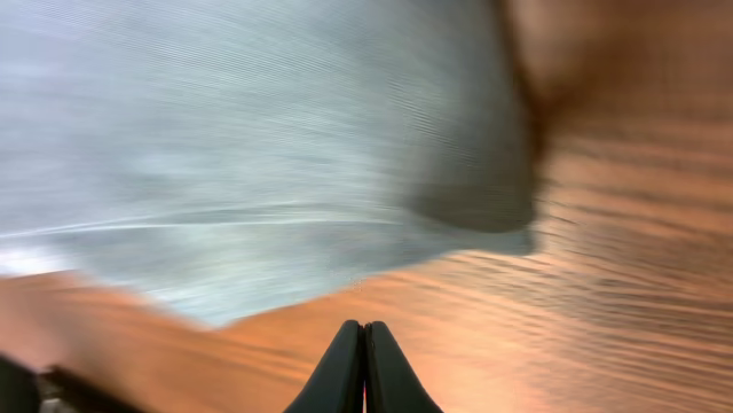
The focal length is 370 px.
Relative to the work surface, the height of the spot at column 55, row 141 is zero millimetres.
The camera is one hundred one millimetres above the work surface.
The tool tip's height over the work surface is forty-six millimetres.
